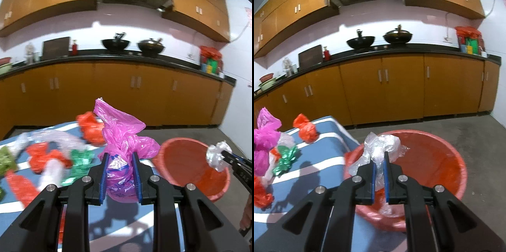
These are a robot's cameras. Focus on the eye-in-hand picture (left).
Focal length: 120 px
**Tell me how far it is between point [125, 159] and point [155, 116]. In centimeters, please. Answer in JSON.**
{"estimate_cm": 119.8}

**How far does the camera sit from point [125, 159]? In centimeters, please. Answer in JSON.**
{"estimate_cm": 11.8}

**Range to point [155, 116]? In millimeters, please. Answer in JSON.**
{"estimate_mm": 1264}

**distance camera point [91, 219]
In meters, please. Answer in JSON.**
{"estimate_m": 0.170}

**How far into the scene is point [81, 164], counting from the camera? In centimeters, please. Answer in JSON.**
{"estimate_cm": 26.0}

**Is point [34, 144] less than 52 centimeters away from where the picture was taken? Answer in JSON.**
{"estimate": true}

